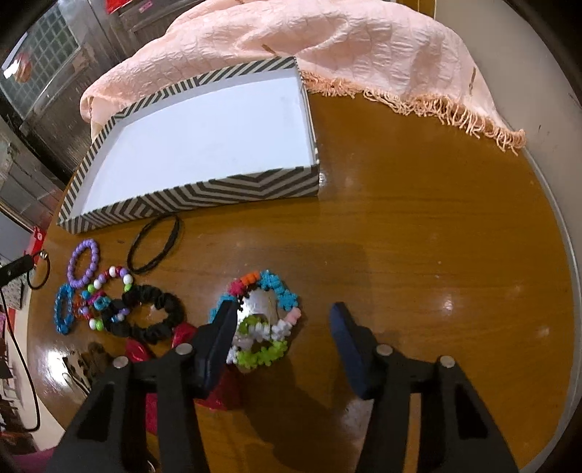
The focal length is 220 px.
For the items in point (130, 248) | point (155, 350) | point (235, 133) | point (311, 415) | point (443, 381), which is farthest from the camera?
point (235, 133)

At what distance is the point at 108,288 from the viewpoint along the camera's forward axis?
17.0cm

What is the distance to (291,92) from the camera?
0.770ft

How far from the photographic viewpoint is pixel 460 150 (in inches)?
6.88

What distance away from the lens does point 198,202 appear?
173 mm

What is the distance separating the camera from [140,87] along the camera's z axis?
0.263 m

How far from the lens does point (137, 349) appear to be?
13.4cm

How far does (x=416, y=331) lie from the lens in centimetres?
12.1

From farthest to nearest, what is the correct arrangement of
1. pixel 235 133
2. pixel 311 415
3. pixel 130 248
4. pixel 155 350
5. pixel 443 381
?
pixel 235 133 > pixel 130 248 > pixel 155 350 > pixel 311 415 > pixel 443 381

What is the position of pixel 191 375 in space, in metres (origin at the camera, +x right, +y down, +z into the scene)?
(-0.032, 0.046, 0.066)

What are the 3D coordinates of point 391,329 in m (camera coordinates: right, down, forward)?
(0.072, 0.052, 0.125)

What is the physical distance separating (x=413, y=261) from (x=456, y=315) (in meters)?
0.054

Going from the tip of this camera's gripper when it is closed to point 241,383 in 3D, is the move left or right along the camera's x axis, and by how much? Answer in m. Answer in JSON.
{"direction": "left", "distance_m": 0.027}

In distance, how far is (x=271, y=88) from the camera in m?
0.245

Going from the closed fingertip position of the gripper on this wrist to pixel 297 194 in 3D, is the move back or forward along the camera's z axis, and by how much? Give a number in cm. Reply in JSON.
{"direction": "forward", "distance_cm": 4.0}

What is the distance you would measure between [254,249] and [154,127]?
0.266 metres

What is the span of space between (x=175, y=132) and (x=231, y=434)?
32.3cm

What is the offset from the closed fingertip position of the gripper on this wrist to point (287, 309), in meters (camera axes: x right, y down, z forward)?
(0.002, 0.001, 0.006)

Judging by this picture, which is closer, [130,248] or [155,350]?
[155,350]

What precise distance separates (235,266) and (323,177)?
4.02 inches

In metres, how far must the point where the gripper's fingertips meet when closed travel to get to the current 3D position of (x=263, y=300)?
0.021

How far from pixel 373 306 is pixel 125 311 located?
0.195 m

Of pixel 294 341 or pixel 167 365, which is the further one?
pixel 294 341

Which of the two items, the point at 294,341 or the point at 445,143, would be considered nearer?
the point at 294,341

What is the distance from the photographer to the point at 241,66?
0.768ft

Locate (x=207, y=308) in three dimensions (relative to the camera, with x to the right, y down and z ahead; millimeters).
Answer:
(-53, 43, 150)
